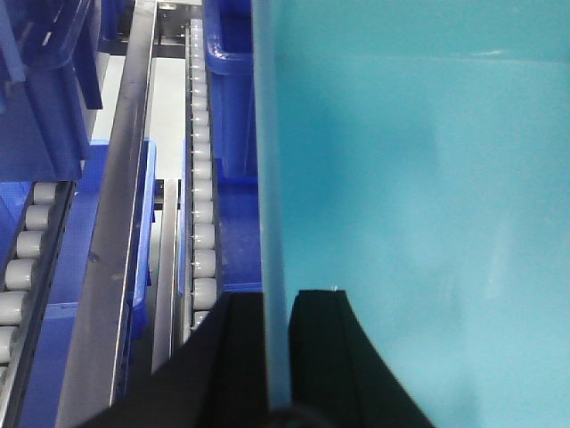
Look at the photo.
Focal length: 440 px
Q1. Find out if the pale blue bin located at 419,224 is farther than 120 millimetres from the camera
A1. yes

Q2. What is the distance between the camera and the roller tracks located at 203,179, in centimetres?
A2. 53.1 centimetres

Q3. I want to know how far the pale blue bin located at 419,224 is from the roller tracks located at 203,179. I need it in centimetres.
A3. 35.7 centimetres

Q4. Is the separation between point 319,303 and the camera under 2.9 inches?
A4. no

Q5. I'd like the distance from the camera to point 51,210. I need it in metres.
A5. 0.490 metres

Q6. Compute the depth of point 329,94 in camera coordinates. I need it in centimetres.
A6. 22.6 centimetres

